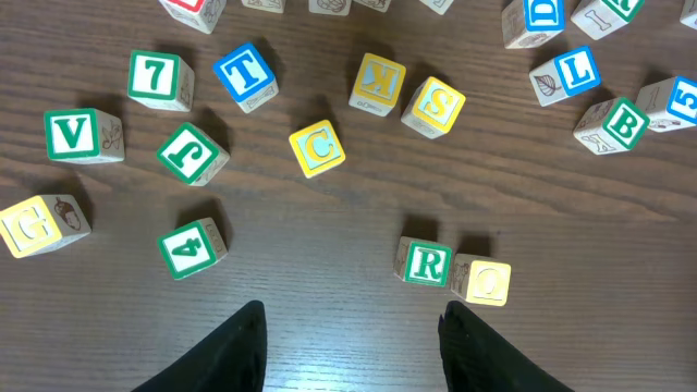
- axial distance tip to the yellow block located at [29, 232]: 11 centimetres
- the yellow-faced cube located at [318, 150] approach depth from the fingertips: 15 centimetres
- tool-frame planar end effector move to the small wooden cube located at [83, 130]: left 17 centimetres; up 1 centimetre
